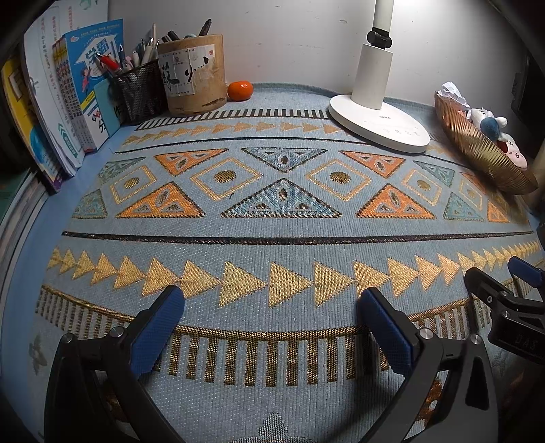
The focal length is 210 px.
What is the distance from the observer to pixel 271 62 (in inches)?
10.48

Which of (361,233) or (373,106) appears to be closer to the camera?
(361,233)

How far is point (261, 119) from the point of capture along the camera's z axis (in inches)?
9.42

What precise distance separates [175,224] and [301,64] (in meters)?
0.318

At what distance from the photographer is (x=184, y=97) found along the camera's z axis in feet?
0.757

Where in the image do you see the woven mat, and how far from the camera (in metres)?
[273,228], 0.141 metres

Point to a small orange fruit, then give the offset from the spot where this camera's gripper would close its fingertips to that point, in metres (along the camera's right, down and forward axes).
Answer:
[240, 90], offset (-0.045, -0.243, 0.139)

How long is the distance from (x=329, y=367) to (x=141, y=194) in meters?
0.194

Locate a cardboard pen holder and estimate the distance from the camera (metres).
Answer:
[194,78], 0.212 metres

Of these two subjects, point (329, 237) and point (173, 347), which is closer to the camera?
point (173, 347)

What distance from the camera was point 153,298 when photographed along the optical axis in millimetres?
109

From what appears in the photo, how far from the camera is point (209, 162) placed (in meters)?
0.186

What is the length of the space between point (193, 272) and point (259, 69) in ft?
1.085

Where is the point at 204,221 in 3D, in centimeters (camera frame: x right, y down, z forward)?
(-4.7, -0.4, 14.4)

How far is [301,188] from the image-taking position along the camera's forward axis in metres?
0.164

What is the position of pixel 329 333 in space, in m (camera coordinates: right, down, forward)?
(0.032, 0.057, 0.100)

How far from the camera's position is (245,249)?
131 mm

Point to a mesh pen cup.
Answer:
(140, 92)

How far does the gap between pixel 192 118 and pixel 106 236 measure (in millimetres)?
203

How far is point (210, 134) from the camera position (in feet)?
0.721

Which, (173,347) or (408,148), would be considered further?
(408,148)
